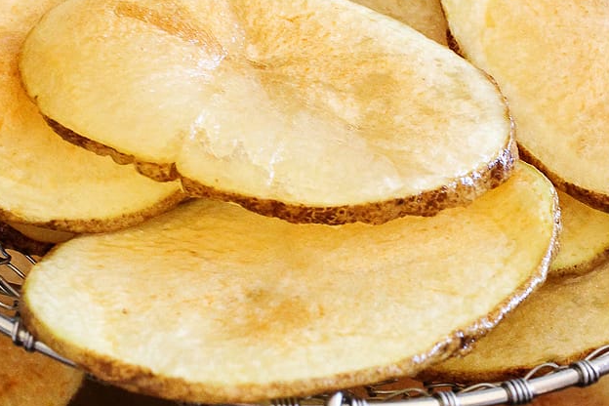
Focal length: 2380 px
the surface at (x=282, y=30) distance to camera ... 349 mm.
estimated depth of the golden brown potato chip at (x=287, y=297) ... 331 mm.
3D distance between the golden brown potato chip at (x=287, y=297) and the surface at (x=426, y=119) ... 32 mm.
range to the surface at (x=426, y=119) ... 334 mm.
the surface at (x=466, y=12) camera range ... 367 mm.
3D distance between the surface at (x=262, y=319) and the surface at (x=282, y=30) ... 46 mm.
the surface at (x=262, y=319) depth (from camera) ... 327 mm.
